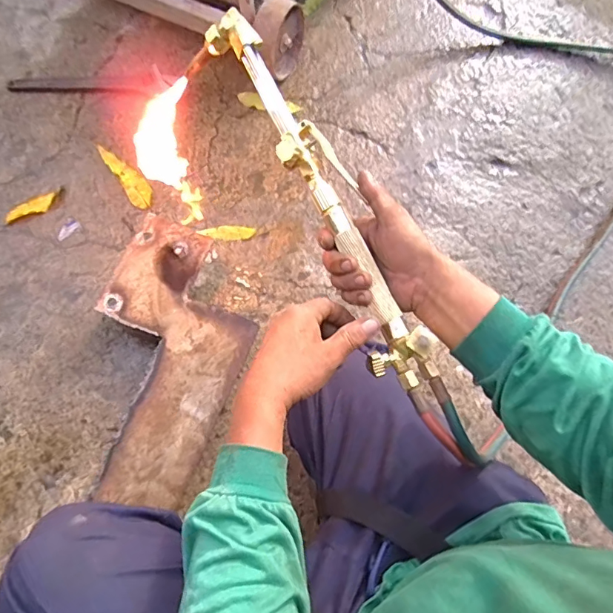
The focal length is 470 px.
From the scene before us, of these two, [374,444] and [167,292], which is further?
[167,292]

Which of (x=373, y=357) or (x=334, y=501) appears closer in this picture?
(x=373, y=357)

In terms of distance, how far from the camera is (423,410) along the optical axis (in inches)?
17.67

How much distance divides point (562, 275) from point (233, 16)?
0.762 meters

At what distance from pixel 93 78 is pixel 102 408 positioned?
0.754 m

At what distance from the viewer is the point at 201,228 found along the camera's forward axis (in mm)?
920

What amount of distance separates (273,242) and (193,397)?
335 millimetres

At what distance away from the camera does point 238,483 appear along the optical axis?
1.178 ft

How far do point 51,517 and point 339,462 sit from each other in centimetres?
31.7

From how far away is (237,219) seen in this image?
3.050 feet

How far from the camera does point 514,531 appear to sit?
0.487 metres

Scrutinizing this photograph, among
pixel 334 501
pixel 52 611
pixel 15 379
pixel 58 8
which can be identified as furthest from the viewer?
pixel 58 8

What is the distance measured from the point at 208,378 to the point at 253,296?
0.188 meters

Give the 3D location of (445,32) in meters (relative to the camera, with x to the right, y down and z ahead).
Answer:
(0.327, -0.647, 1.134)

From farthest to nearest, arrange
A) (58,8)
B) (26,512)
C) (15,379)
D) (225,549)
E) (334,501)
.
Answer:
1. (58,8)
2. (15,379)
3. (26,512)
4. (334,501)
5. (225,549)

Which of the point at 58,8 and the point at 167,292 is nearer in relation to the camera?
the point at 167,292

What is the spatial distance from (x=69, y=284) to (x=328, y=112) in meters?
0.637

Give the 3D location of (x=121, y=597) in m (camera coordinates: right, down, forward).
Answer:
(-0.161, 0.252, 0.400)

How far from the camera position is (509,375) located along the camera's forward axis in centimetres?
40.5

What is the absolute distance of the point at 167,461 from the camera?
710 millimetres

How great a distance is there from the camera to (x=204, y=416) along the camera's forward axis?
2.365 feet

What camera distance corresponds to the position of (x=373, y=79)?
3.501ft

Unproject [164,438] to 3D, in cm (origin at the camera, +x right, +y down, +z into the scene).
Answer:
(-21.9, 20.4, 72.0)
